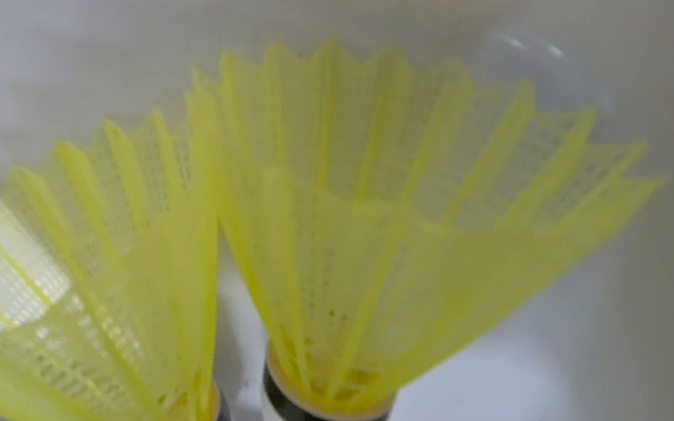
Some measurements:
### Range to pixel (379, 84)?
10.5 centimetres

### Range to pixel (47, 35)?
9.0 centimetres

### Range to pixel (464, 403)?
13.1 centimetres

### Range to pixel (524, 322)?
12.7 centimetres

### Range to pixel (11, 8)?
8.7 centimetres

### Range to pixel (226, 378)?
12.0 centimetres

